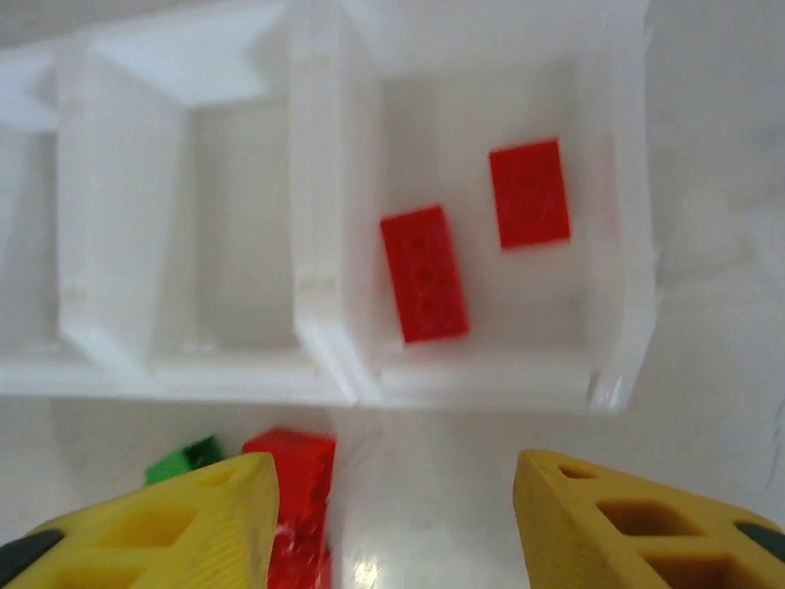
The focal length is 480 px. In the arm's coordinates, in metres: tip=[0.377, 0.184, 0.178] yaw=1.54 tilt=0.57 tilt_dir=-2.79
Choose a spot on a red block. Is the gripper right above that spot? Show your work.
Red block: at (294, 460)
Spot straight below the gripper: (458, 392)
Gap right in the image ≈ -0.085 m
Gap up in the image ≈ -0.038 m
Image right, in the arm's axes = (cos(yaw), sin(yaw)) = (cos(1.54), sin(1.54)) = (0.031, 1.000)
Image up, in the arm's axes = (-sin(yaw), cos(yaw)) = (-1.000, 0.031)
Move = gap right × image right + gap up × image up = -0.085 × (0.031, 1.000) + (-0.038) × (-1.000, 0.031) = (0.035, -0.086) m
Goal = tip + move = (0.377, 0.184) + (0.035, -0.086) = (0.412, 0.098) m
Length of the move = √(0.035² + (-0.086)²) = 0.093 m
Lined up (within 0.02 m)? 0.093 ≥ 0.02, so no
